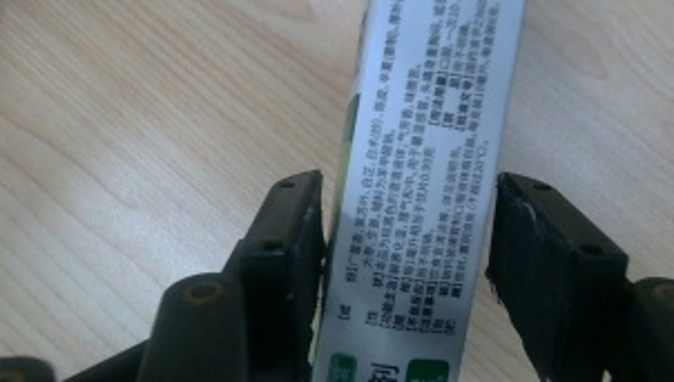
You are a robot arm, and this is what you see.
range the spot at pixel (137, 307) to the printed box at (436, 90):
155mm
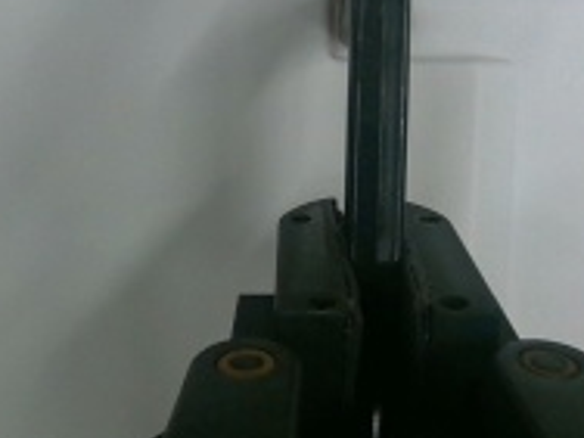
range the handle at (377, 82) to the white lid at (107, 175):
104mm
